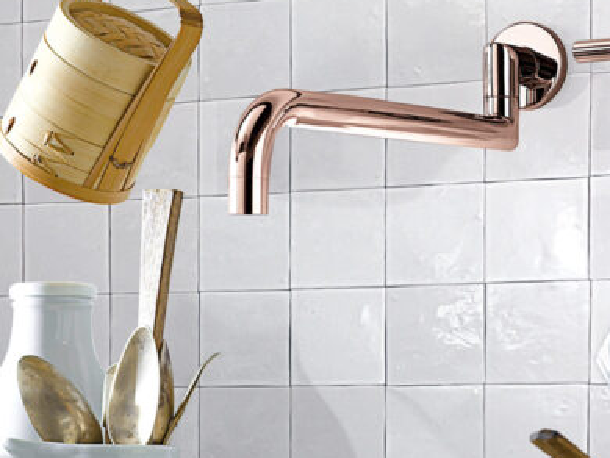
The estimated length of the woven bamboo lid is 0.09 m.
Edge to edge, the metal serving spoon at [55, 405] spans 0.05 m.
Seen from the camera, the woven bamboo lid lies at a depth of 2.03 m.
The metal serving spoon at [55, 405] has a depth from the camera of 1.96 m.
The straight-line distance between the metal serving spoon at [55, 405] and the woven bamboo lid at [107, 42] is 0.31 m.
